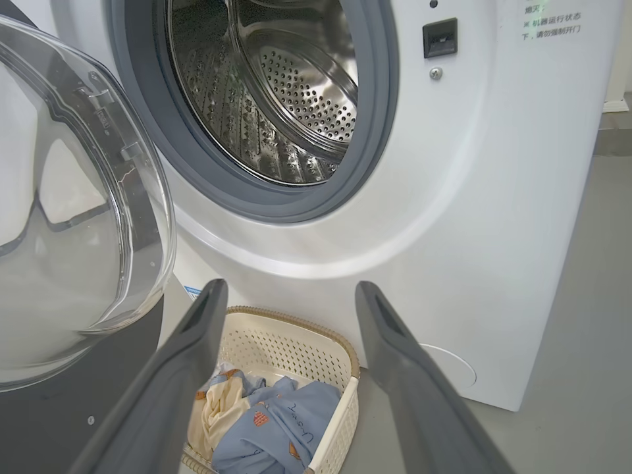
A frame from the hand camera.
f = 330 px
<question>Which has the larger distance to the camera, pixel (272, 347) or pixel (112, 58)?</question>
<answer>Pixel (272, 347)</answer>
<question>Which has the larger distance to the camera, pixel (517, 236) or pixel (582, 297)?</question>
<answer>Pixel (582, 297)</answer>
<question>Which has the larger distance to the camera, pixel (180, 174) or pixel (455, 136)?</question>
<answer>Pixel (180, 174)</answer>
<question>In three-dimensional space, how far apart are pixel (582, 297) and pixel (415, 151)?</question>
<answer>~476 mm</answer>
